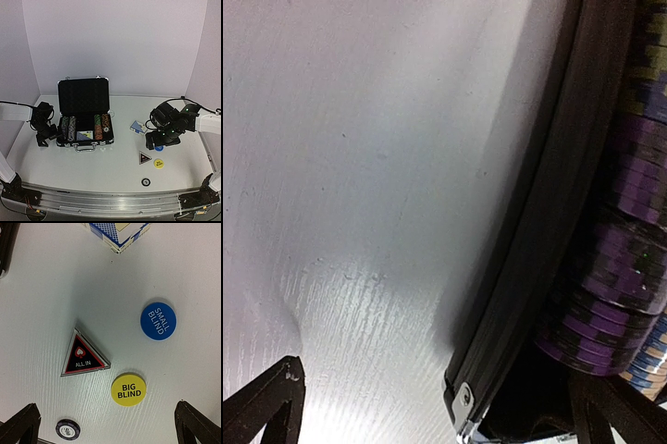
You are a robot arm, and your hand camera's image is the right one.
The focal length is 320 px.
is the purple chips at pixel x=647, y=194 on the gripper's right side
Yes.

